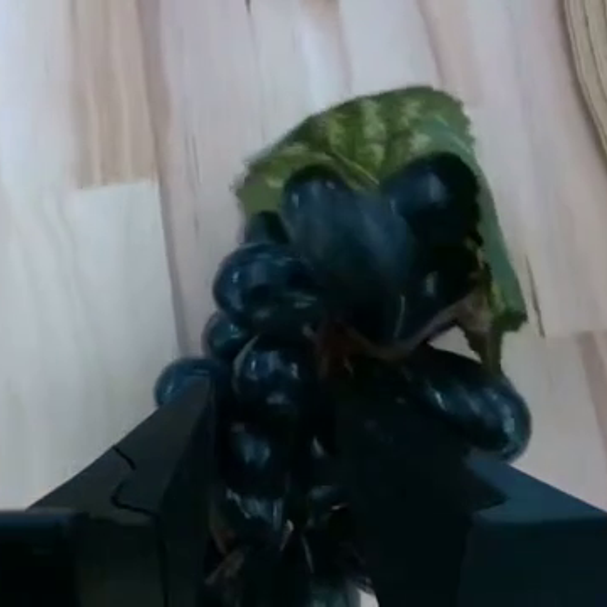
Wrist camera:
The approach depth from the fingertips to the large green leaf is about 0.03 m.
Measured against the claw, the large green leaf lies right.
